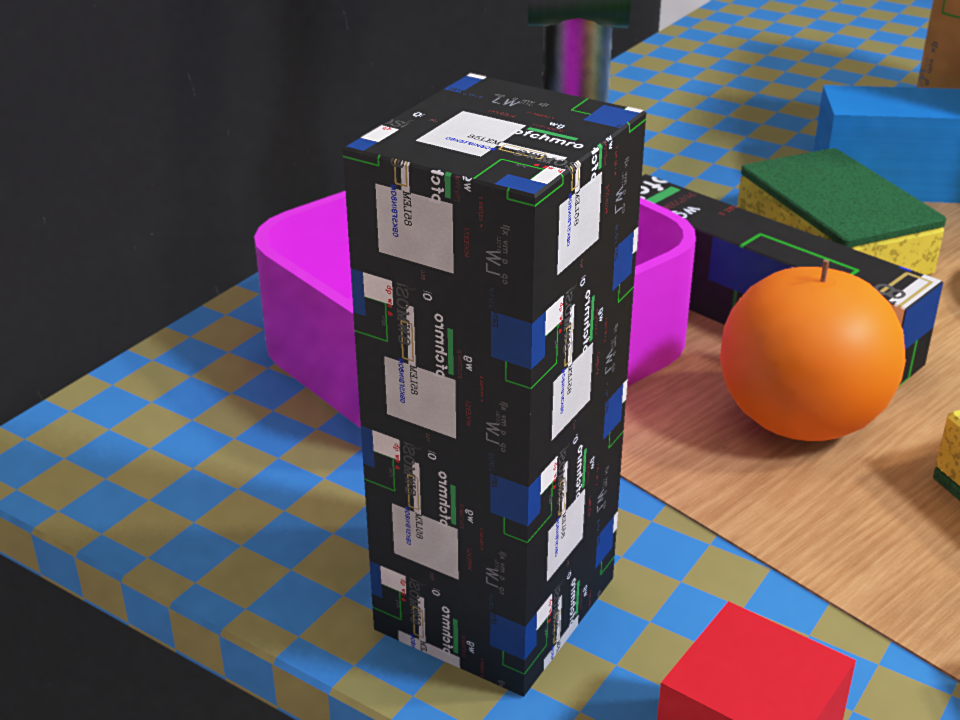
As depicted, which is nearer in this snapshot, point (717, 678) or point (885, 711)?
point (717, 678)

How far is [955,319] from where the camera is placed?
2.243 ft

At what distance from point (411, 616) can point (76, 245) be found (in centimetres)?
42.6

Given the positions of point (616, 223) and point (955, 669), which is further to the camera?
point (955, 669)

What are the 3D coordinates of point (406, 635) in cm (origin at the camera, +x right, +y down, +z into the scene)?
(-2.8, 10.4, 48.3)

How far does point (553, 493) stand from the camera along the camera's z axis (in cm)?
43.2

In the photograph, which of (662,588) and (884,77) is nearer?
(662,588)

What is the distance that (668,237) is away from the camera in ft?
2.139

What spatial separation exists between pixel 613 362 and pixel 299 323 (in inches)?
8.37

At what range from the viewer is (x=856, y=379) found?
54.9cm

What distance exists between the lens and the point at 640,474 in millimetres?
572

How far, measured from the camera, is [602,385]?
0.444 meters

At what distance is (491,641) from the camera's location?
1.505ft

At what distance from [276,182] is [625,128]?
579 millimetres

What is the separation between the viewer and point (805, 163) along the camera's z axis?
2.511ft

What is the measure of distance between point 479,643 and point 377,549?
50mm

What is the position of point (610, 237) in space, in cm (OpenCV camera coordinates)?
(4.2, -3.9, 41.2)
